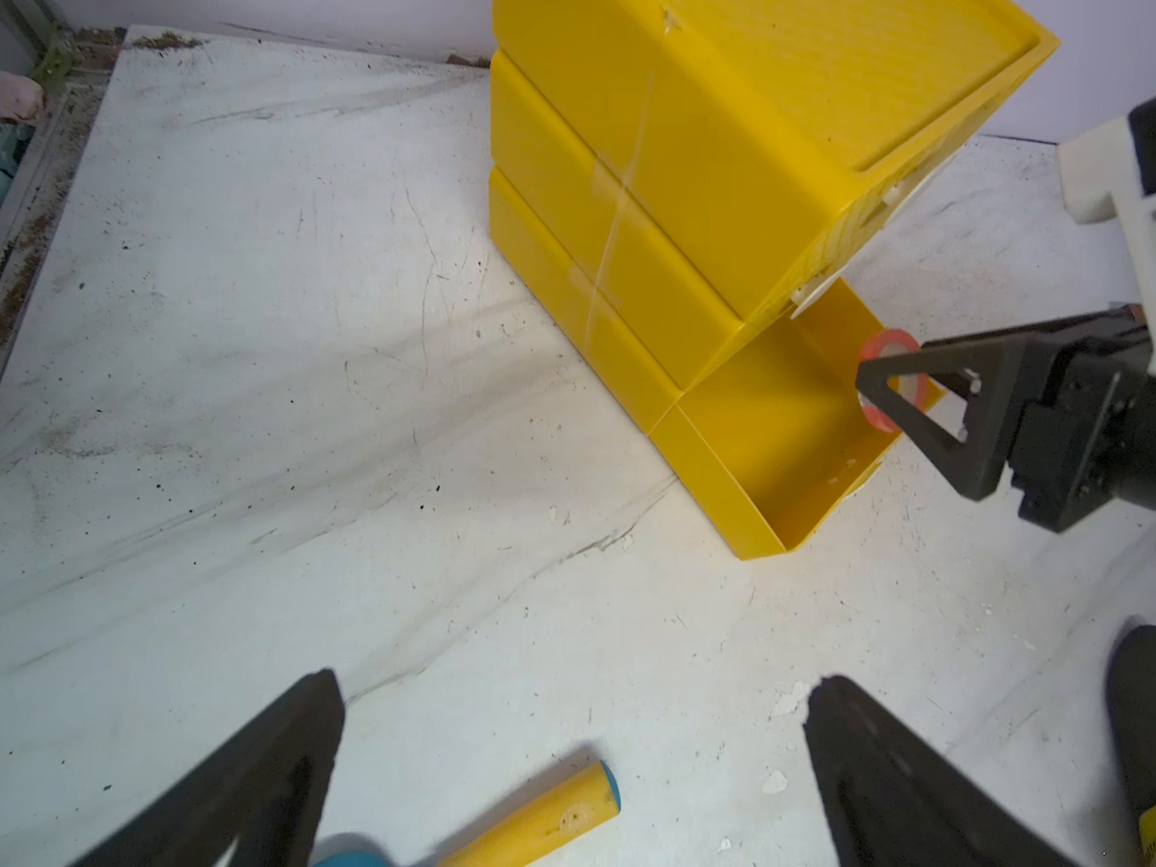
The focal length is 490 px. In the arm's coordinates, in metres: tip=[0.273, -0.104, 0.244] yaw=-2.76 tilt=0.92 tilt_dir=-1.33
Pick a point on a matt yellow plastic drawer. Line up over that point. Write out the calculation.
Matt yellow plastic drawer: pixel (768, 118)
Going straight down, the gripper lands at: (513, 682)
Offset right in the image ≈ 0.067 m
Offset up in the image ≈ 0.173 m
Image right, in the arm's axes = (cos(yaw), sin(yaw)) = (cos(-2.76), sin(-2.76)) = (-0.928, -0.372)
Image up, in the arm's axes = (-sin(yaw), cos(yaw)) = (0.372, -0.928)
Move = offset right × image right + offset up × image up = 0.067 × (-0.928, -0.372) + 0.173 × (0.372, -0.928) = (0.002, -0.185) m
Goal = tip + move = (0.273, -0.104) + (0.002, -0.185) = (0.275, -0.289) m
Distance to move = √(0.002² + (-0.185)²) = 0.185 m
Lined up already (within 0.02 m)? 0.185 ≥ 0.02, so no
